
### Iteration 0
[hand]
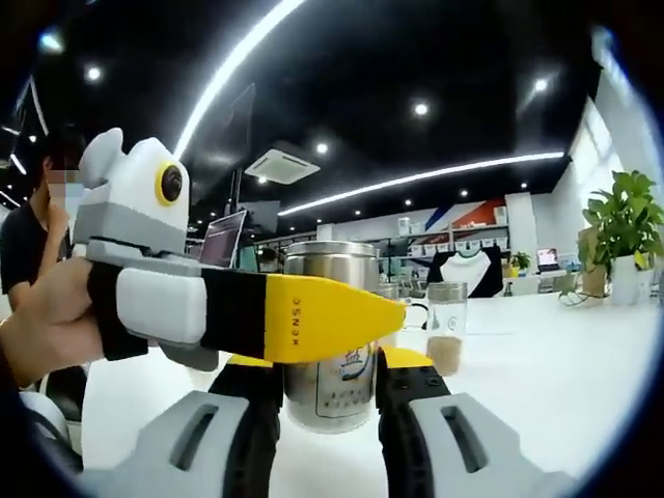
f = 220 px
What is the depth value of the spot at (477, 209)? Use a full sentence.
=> The z-distance from the camera to the spot at (477, 209) is 14.1 ft.

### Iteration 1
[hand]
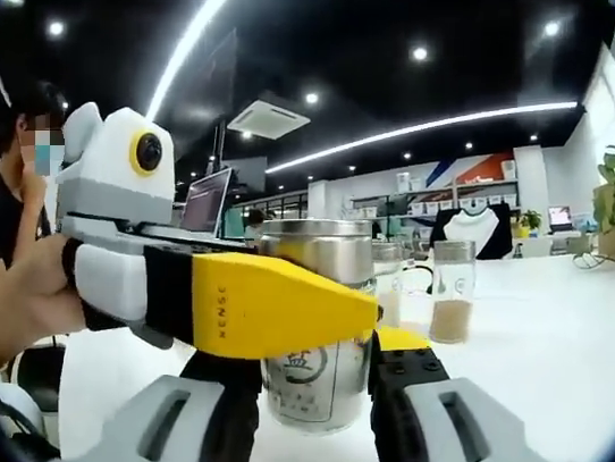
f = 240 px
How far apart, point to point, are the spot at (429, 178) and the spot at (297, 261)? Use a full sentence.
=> The distance from the spot at (429, 178) to the spot at (297, 261) is 19.1 ft.
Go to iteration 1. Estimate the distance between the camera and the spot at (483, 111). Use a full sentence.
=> The z-distance from the camera to the spot at (483, 111) is 8.2 ft.
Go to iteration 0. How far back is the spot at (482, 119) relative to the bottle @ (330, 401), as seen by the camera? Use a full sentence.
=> The distance from the camera to the spot at (482, 119) exceeds that to the bottle @ (330, 401) by 6.9 ft.
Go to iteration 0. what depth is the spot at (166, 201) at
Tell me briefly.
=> The spot at (166, 201) sits 0.3 ft from the camera.
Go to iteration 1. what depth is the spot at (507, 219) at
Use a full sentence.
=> Along the camera's viewing axis, the spot at (507, 219) is 2.6 ft out.
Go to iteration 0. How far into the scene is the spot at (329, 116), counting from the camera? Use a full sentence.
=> Relative to the camera, the spot at (329, 116) sits at a depth of 8.2 ft.
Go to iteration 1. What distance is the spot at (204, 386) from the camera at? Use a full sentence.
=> Along the camera's viewing axis, the spot at (204, 386) is 0.2 ft out.
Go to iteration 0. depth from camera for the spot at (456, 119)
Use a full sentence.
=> The range from the camera to the spot at (456, 119) is 7.6 ft.
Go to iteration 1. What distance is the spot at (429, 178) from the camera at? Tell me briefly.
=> The spot at (429, 178) sits 16.4 ft from the camera.
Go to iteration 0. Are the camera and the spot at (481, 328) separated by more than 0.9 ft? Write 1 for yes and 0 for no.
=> 1
